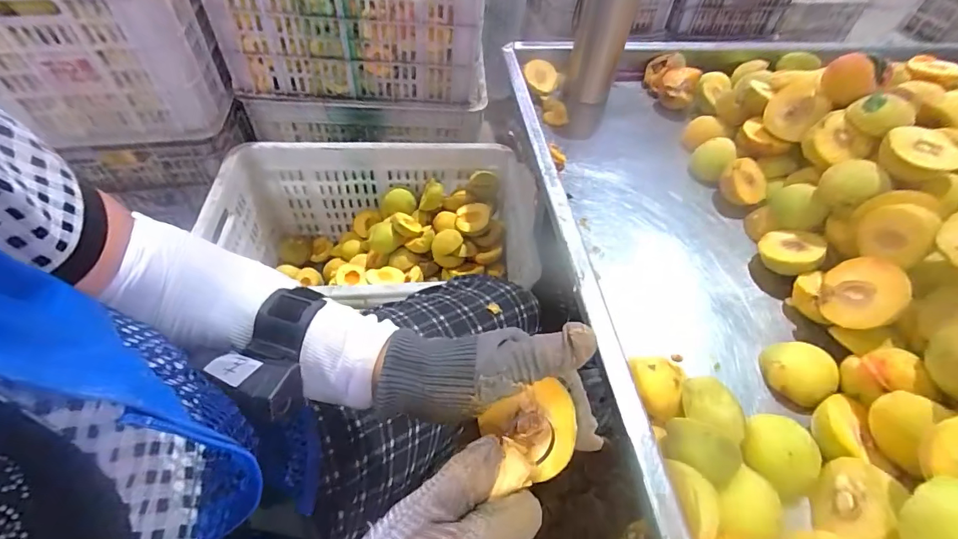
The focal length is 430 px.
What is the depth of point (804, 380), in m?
0.397
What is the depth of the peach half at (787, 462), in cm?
35.4
